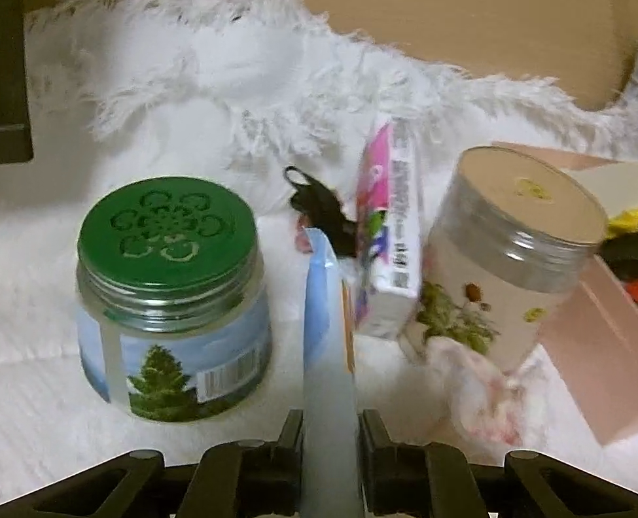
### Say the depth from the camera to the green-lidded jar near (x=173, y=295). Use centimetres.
14.6 centimetres from the camera.

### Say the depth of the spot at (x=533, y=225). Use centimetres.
17.0 centimetres from the camera.

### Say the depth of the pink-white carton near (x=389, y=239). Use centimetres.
21.8 centimetres from the camera.

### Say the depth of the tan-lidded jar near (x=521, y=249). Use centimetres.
17.2 centimetres from the camera.

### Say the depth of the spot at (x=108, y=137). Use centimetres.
24.7 centimetres from the camera.

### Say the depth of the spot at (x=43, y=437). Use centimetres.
17.3 centimetres from the camera.

